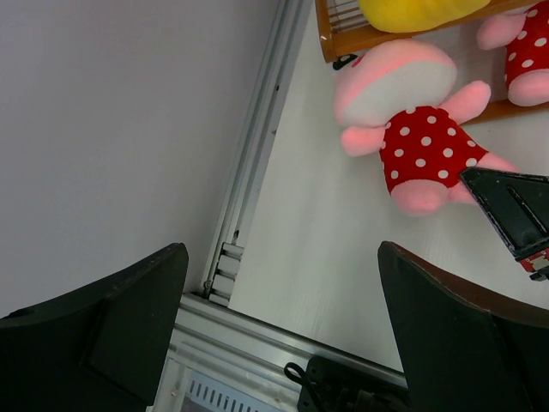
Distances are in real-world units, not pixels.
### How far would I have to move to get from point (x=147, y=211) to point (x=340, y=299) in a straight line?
Approximately 263 millimetres

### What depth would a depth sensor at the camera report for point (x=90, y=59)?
Approximately 299 millimetres

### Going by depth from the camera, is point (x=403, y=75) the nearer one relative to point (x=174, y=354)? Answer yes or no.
Yes

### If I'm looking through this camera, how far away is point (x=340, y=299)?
Approximately 420 millimetres

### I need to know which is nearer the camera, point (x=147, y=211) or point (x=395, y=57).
Point (x=395, y=57)

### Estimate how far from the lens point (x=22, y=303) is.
Approximately 289 millimetres

